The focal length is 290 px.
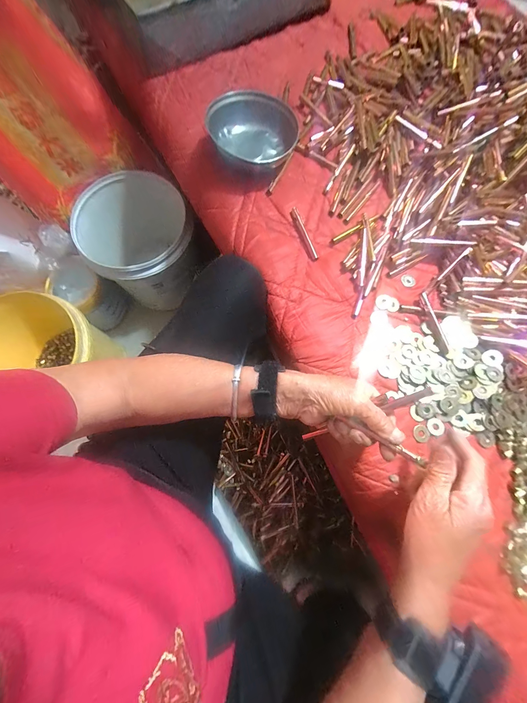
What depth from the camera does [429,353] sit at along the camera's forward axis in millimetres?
398

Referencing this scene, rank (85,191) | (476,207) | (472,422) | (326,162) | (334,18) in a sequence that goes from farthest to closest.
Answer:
(85,191) → (334,18) → (326,162) → (476,207) → (472,422)

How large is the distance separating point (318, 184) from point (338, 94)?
183 mm

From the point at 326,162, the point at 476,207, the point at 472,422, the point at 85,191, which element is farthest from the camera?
the point at 85,191

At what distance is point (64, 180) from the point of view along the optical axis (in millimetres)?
700

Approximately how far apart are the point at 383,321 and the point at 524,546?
31.5 centimetres

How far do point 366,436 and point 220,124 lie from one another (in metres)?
0.522

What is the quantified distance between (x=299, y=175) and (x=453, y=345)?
352 mm

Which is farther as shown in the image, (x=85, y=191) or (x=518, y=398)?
(x=85, y=191)

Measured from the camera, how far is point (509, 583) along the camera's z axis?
332mm

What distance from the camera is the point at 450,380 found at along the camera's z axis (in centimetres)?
38.3

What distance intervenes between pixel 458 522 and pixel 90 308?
810 mm

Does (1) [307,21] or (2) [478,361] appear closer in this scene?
(2) [478,361]

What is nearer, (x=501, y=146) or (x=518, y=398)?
(x=518, y=398)

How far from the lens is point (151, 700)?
0.188 meters

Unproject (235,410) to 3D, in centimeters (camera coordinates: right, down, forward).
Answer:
(-3.3, 6.8, 33.0)

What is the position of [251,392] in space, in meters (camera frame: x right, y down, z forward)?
(-0.013, 0.045, 0.313)

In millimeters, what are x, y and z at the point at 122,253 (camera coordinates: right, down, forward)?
(-442, -308, 895)

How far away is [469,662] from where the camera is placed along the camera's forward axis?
22.6 cm

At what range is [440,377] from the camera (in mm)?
385

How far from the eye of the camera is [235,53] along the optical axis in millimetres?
523

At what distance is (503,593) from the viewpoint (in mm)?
332

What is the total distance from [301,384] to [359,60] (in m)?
0.628
